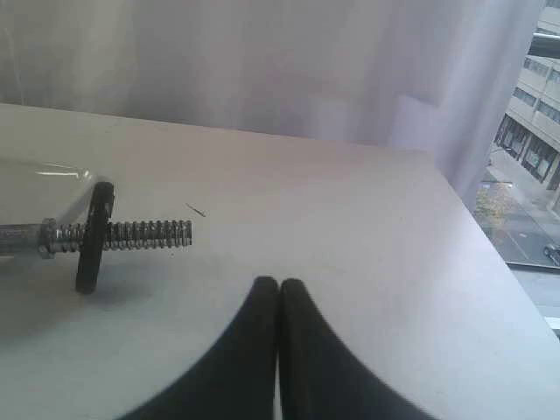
[request] Need depth of the surface at x=397, y=360 from the camera. I need it in inches. Roughly is fine. Number only.
[reply] 13
[request] What is the depth value of the surface at x=479, y=305, in inches? Roughly is fine. Number only.
[reply] 16
[request] Depth estimate for the surface at x=110, y=24, please. I need it in inches. Roughly is fine. Number only.
[reply] 28
[request] Where along the depth axis is the surface at x=164, y=273, counting from the camera, in inches? Roughly is fine. Number only.
[reply] 16
[request] Is the surface at x=552, y=37 at less than 62 inches from the camera?
[reply] Yep
[request] Roughly how far is the surface at x=552, y=37 from the surface at x=479, y=305 in the actual scene, in inches? Roughly is fine. Number only.
[reply] 42
